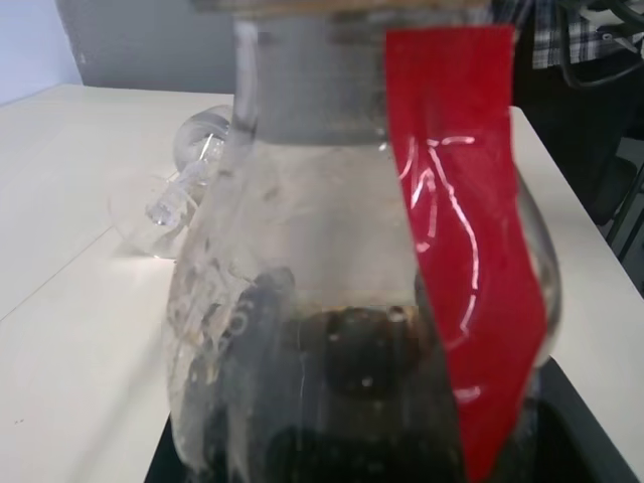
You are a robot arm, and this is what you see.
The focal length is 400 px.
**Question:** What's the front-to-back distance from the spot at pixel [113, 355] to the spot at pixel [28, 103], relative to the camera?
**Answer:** 17.3in

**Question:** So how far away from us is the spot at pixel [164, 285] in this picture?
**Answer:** 11.0in

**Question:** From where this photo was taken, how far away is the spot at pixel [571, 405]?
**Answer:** 2.6in

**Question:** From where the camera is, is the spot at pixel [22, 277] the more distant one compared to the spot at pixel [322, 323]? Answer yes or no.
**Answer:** yes

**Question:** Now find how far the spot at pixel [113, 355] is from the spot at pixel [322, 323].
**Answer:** 8.1in

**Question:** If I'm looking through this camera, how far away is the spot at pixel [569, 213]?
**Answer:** 13.5in

